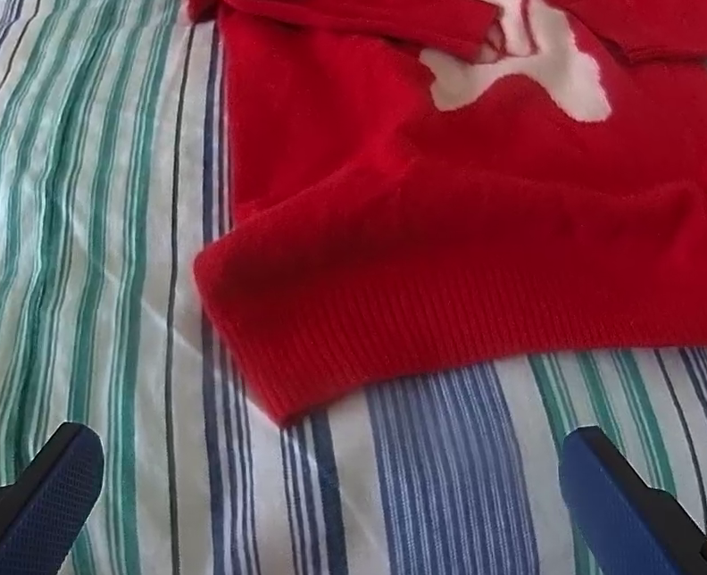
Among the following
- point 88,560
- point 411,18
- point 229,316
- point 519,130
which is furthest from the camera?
point 411,18

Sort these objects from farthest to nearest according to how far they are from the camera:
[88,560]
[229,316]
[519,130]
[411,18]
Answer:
[411,18] → [519,130] → [229,316] → [88,560]

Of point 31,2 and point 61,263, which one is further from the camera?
point 31,2

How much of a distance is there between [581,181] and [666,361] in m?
0.096

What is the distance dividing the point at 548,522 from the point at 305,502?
0.090 metres

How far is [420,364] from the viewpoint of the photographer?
0.208 meters

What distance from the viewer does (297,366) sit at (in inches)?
7.99

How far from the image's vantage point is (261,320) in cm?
21.1

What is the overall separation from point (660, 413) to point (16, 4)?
46.8 centimetres

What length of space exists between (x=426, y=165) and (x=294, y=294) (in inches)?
3.32

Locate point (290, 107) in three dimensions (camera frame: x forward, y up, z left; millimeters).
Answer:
(268, 91, 31)

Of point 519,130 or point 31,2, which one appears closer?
point 519,130

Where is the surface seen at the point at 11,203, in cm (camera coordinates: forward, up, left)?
(23.4, 4.1, 16.9)

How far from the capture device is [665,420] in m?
0.201

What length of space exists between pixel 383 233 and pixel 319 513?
0.116 meters

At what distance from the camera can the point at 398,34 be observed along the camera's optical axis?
0.298 meters

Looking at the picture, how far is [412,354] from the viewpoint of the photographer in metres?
0.210

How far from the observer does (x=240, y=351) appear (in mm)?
204

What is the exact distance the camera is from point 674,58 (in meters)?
0.317

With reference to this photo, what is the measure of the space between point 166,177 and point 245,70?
0.079 meters

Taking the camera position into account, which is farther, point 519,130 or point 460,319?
point 519,130

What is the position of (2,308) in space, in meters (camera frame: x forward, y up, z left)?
(0.207, -0.010, 0.154)

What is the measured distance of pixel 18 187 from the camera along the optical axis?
0.238 m
